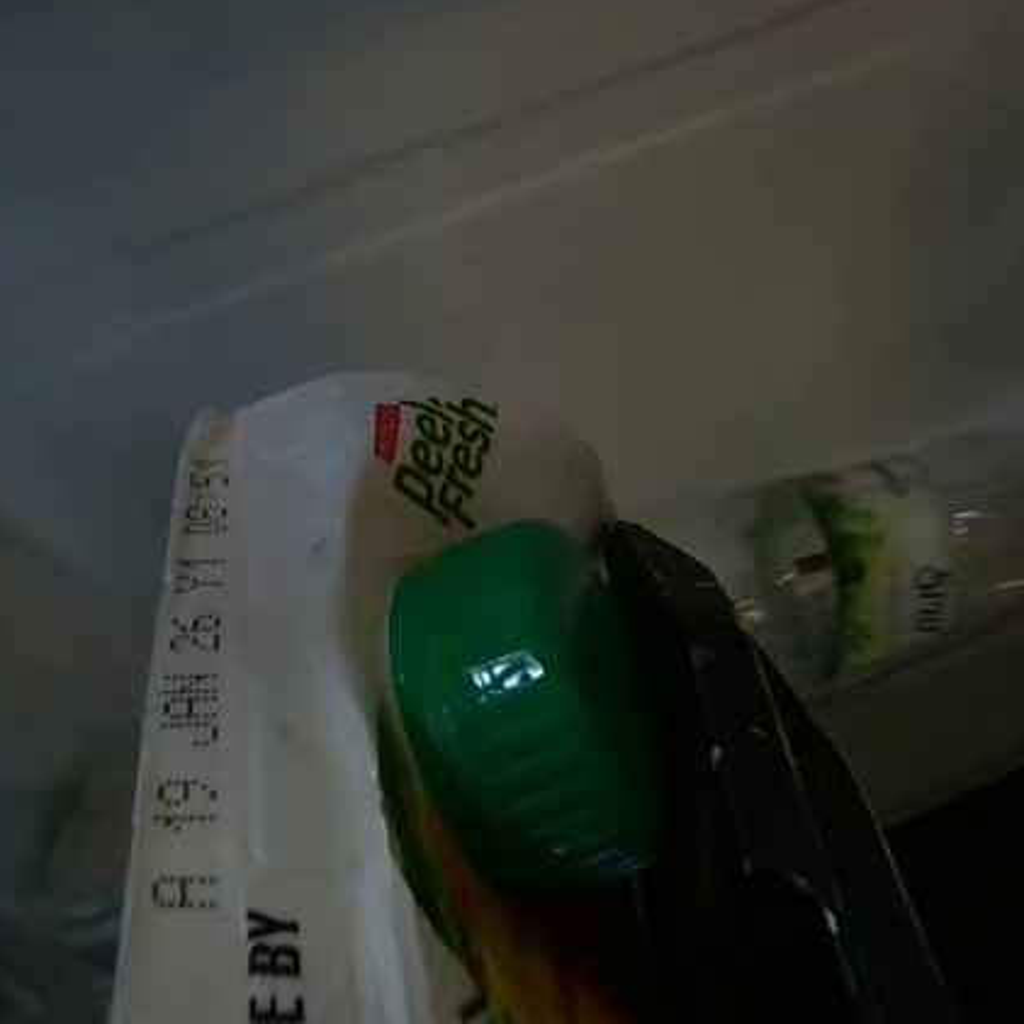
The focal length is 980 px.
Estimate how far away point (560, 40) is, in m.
0.236
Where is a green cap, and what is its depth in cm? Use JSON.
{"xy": [521, 713], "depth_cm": 6.7}
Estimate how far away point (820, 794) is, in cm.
6.8
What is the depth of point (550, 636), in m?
0.069
